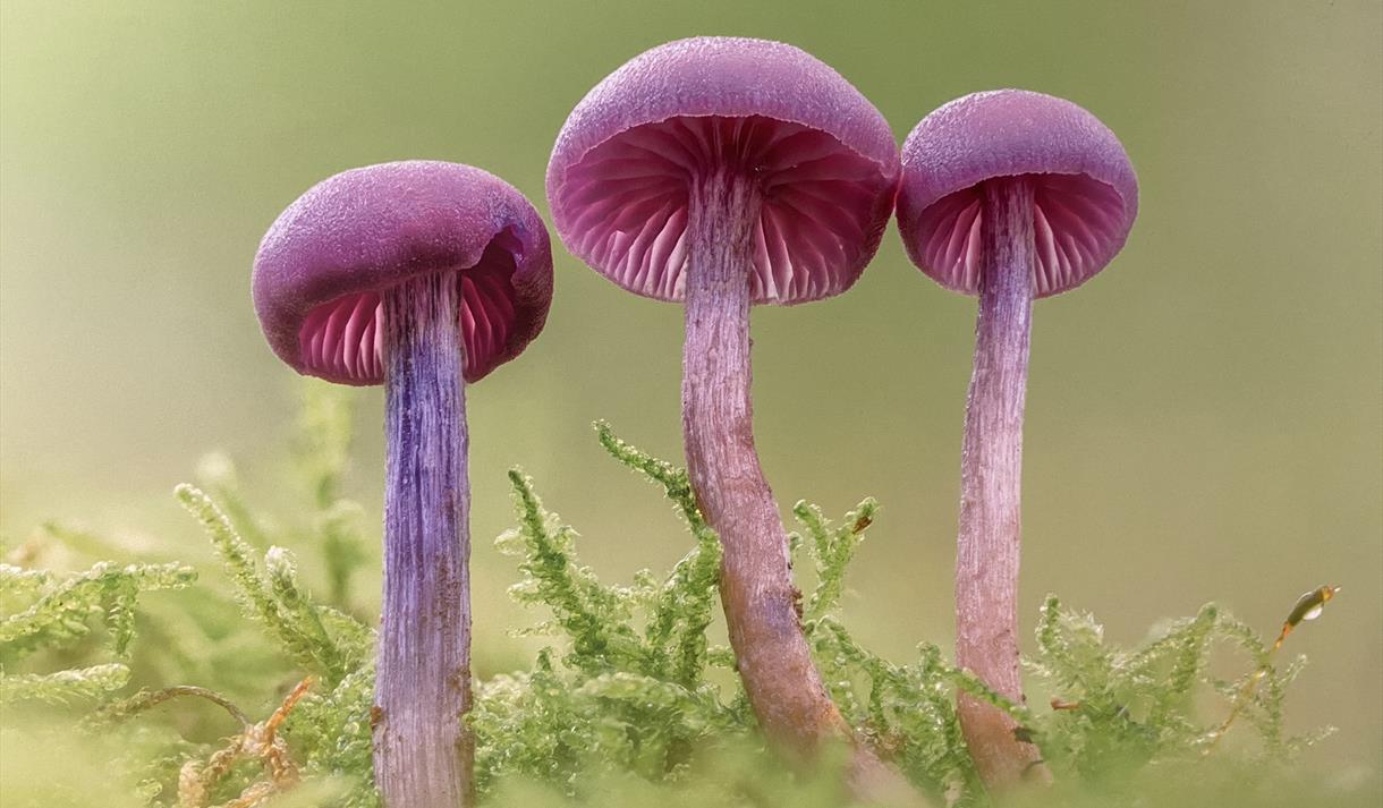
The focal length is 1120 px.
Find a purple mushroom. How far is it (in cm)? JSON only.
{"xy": [720, 248], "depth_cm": 8.9}
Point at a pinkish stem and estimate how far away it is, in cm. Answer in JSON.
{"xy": [744, 479], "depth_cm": 8.5}
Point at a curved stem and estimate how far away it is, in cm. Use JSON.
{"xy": [998, 481], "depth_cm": 8.7}
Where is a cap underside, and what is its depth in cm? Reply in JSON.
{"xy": [755, 147], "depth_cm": 9.1}
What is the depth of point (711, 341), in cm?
8.8
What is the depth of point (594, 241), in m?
0.101
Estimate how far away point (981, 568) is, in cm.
8.5
